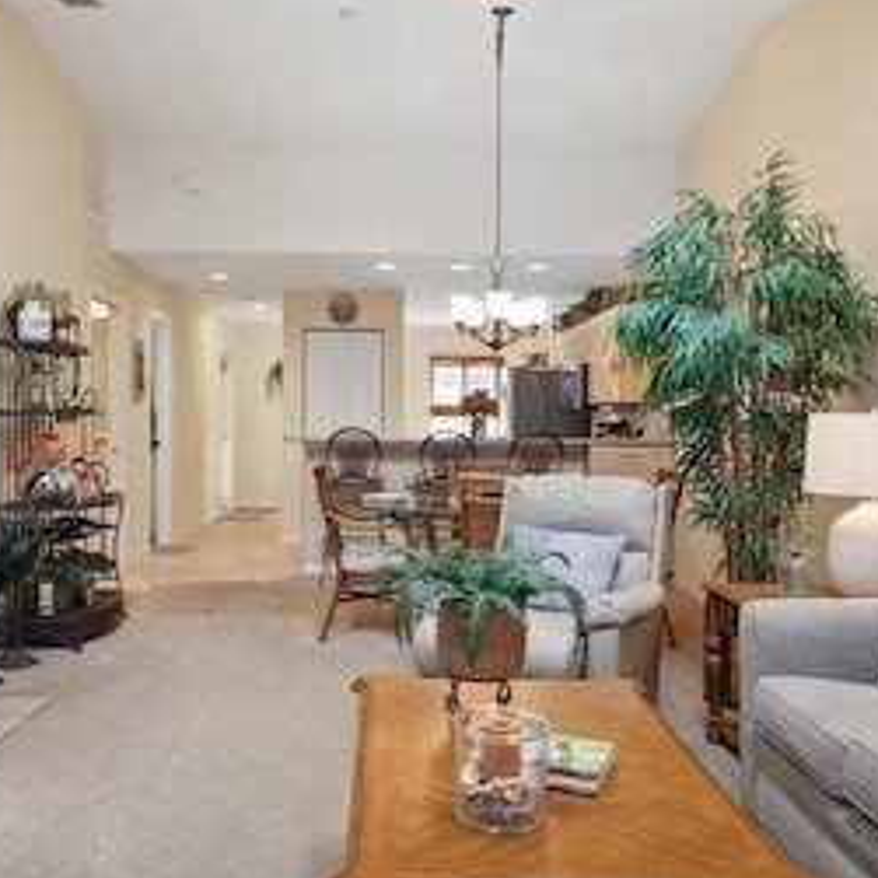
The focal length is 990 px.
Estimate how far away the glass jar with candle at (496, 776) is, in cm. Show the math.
Edges: (496, 702), (496, 834)
Real size ≈ 23.2 cm
Size in the image = 834 - 702 = 132 px
Distance from the camera = focal length * real size / size in the image = 990 * 23.2 / 132 = 174.0 cm
